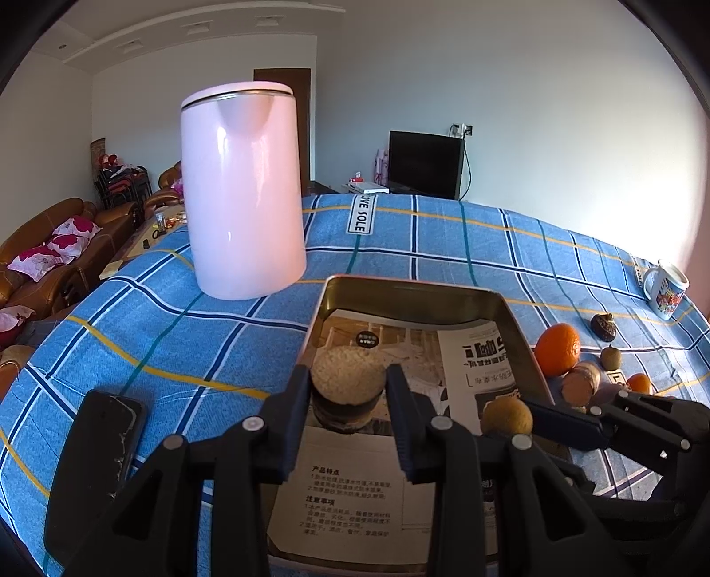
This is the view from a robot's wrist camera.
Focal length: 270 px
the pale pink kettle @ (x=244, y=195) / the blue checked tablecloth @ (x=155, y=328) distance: 0.154 m
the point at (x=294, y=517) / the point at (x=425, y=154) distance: 1.919 m
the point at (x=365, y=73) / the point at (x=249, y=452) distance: 3.190 m
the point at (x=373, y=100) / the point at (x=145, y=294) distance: 2.820 m
